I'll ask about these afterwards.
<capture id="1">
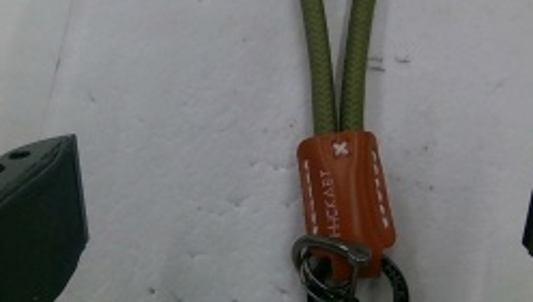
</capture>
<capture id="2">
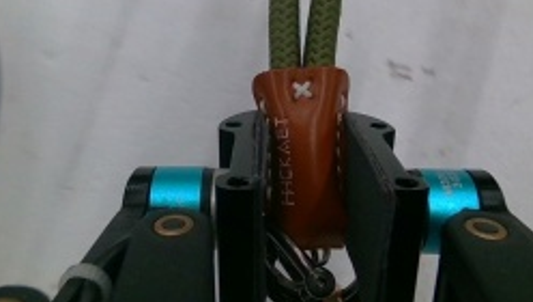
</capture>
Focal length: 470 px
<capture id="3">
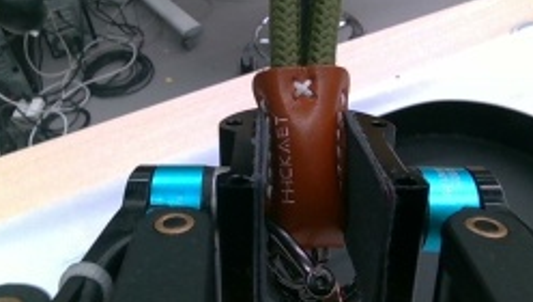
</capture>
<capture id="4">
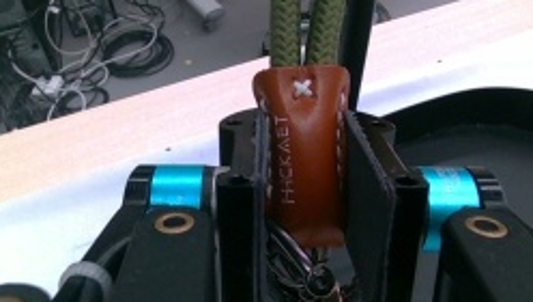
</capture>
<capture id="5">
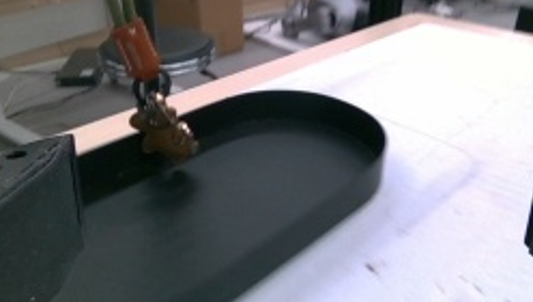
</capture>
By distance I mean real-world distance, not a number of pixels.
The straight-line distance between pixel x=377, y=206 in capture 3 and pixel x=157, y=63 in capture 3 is 61.0 inches.
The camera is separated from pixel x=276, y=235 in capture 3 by 3.7 inches.
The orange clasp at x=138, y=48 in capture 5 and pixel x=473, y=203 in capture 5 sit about 9.9 inches from each other.
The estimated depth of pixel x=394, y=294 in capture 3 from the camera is 3.1 inches.
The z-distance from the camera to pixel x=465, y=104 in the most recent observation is 18.4 inches.
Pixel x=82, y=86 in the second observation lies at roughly 6.4 inches from the camera.
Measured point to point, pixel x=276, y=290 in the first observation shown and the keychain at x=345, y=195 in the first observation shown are 1.4 inches apart.
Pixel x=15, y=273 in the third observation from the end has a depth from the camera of 10.3 inches.
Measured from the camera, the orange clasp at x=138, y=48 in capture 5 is 11.3 inches away.
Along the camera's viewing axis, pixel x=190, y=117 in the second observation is 6.3 inches out.
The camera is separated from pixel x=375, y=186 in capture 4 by 3.0 inches.
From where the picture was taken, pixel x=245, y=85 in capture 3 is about 15.4 inches away.
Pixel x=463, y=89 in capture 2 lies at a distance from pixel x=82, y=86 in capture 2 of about 5.1 inches.
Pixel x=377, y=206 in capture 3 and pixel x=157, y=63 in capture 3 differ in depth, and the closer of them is pixel x=377, y=206 in capture 3.
